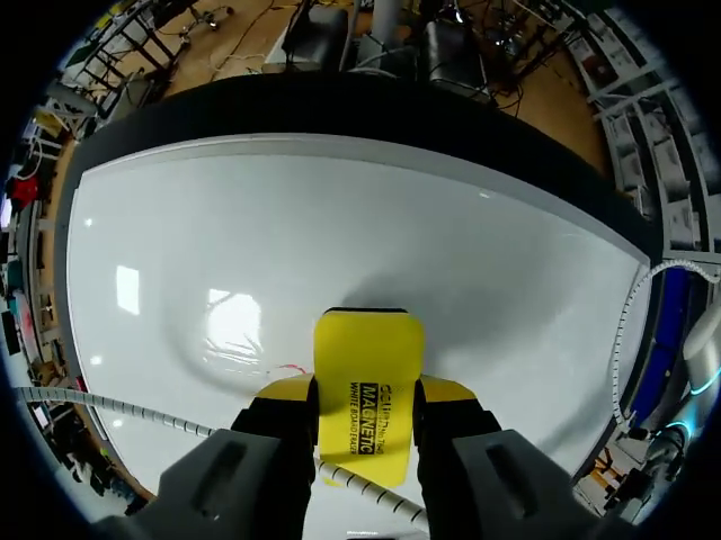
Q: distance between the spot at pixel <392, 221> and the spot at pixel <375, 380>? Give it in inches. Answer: 4 in
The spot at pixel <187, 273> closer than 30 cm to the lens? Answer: yes
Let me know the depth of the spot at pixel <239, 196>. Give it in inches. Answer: 5 in
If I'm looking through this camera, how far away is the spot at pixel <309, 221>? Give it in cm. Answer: 14 cm
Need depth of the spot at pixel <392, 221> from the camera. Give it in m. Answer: 0.14 m
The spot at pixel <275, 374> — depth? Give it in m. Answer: 0.14 m
